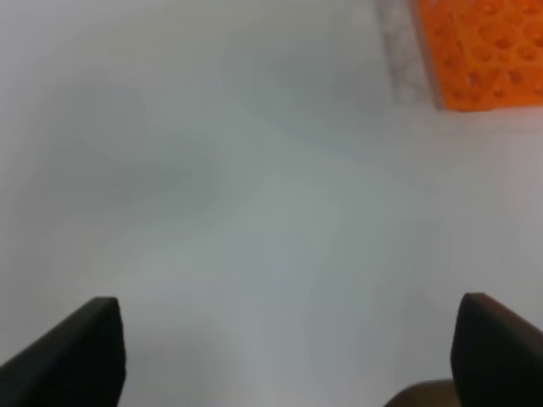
Need depth of the spot at <334, 78> from the camera. approximately 438 mm
Which is the more faraway one, the spot at <269, 69> or the spot at <69, 168>? the spot at <269, 69>
Calculate the distance from the spot at <247, 120> to the spot at <193, 96>. approximately 50 mm
